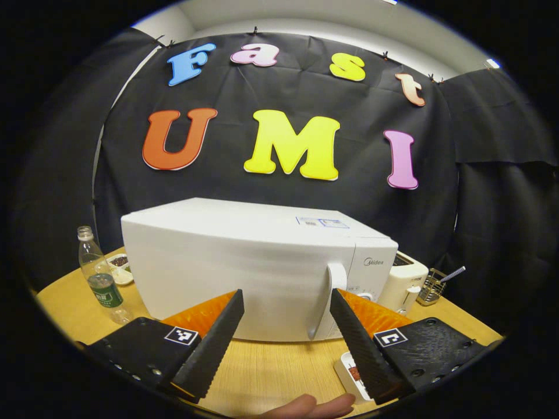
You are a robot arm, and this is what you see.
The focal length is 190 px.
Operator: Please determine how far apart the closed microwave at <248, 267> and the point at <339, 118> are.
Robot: 27.7 in.
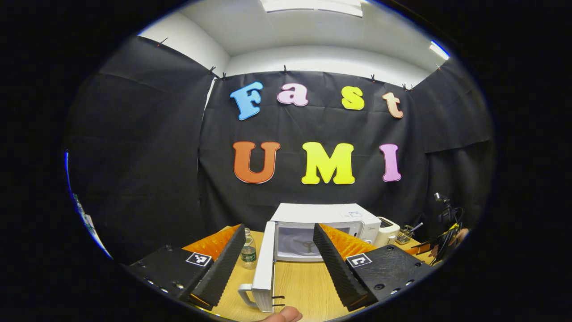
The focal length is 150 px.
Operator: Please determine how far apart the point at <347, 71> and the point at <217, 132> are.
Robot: 47.4 in.
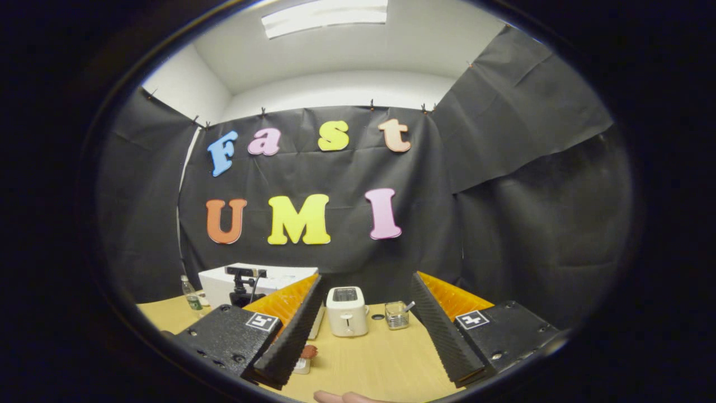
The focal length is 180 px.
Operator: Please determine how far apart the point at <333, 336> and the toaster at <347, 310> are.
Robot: 6.2 in.
